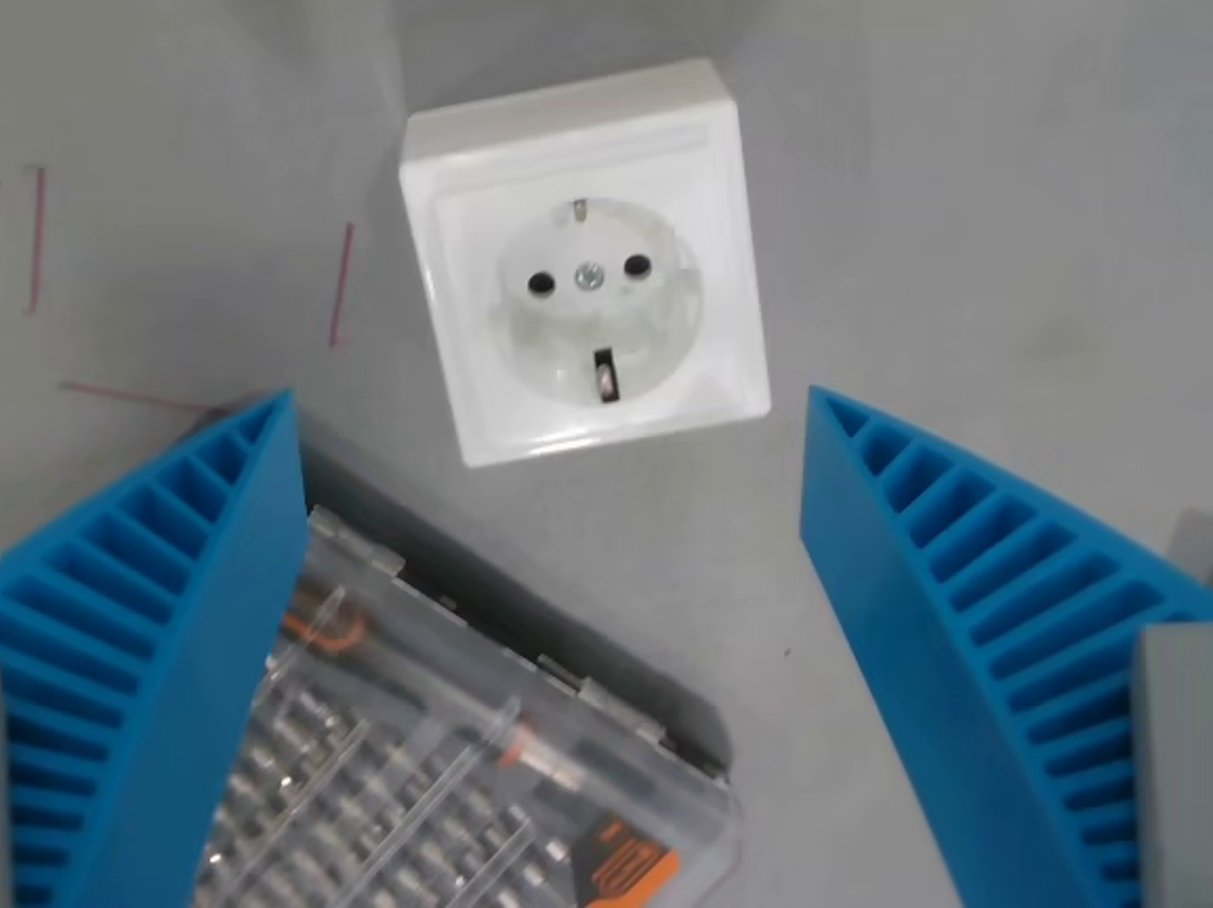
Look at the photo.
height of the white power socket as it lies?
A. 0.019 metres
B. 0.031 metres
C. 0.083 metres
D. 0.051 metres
D
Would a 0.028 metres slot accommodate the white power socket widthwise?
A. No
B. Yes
A
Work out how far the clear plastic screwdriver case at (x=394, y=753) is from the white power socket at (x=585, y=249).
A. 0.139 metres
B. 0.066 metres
A
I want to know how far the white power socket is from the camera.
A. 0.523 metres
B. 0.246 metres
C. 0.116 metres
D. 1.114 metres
B
